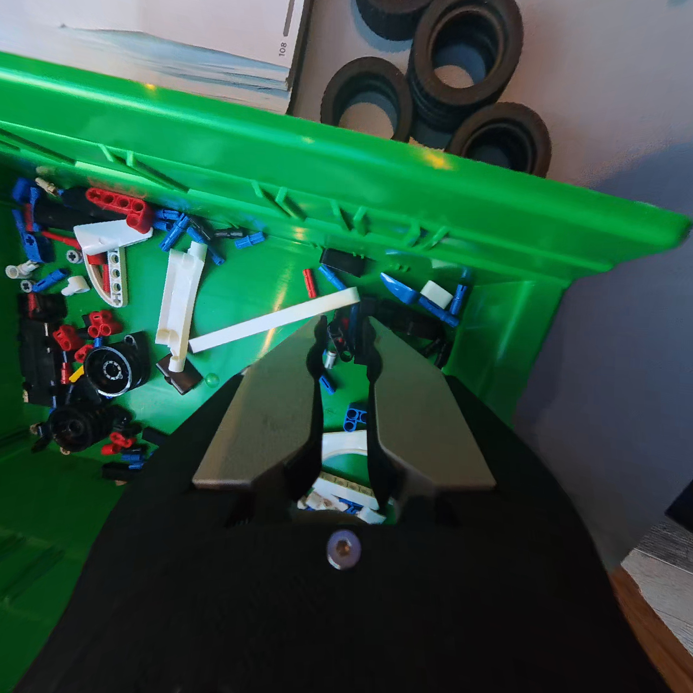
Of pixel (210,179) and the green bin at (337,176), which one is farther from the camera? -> pixel (210,179)
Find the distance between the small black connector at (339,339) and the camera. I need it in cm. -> 15.8
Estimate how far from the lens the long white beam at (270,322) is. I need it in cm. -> 16.0
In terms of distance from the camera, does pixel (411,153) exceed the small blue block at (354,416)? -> no
